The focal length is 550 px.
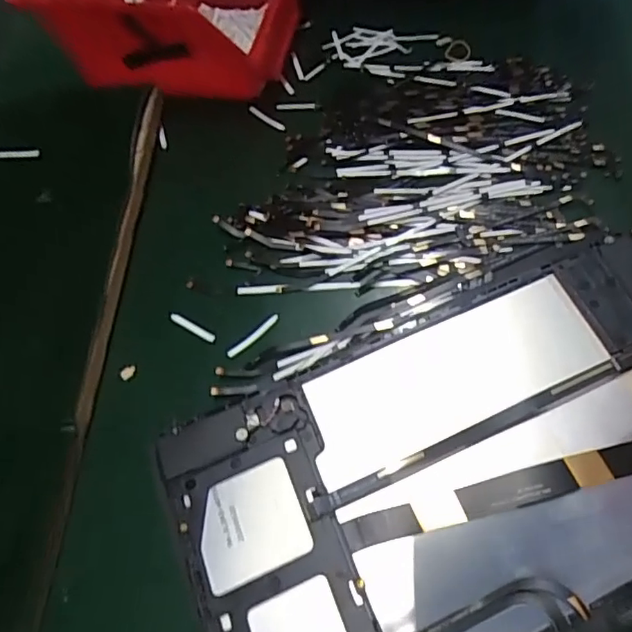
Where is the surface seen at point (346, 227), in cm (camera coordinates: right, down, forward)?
(2.0, -5.0, 32.2)

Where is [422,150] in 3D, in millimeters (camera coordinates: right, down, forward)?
(67, -101, 339)

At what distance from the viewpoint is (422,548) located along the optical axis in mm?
207

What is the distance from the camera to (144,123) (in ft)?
1.277

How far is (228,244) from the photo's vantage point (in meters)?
0.335

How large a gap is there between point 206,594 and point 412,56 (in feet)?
1.141

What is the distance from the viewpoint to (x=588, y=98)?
32.9 cm

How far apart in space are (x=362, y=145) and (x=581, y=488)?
0.796 ft

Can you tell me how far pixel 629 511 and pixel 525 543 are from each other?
0.141 feet

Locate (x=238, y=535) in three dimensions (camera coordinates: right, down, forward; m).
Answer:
(-0.029, 0.088, 0.228)

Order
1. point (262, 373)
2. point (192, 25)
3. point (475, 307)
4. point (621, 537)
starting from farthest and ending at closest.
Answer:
point (192, 25) → point (262, 373) → point (475, 307) → point (621, 537)

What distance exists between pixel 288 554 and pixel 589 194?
245mm

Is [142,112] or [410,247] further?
[142,112]

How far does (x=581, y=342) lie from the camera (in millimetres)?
231

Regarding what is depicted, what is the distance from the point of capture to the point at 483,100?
349mm

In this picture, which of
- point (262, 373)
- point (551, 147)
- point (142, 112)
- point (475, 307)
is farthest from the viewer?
point (142, 112)

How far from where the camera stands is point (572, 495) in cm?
20.0

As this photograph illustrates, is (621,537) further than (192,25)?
No

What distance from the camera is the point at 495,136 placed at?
1.091ft

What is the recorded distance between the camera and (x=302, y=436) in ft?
0.789

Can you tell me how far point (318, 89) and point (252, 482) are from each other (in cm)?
27.1

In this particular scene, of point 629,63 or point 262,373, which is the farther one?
point 629,63

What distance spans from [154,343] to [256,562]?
13.9 cm
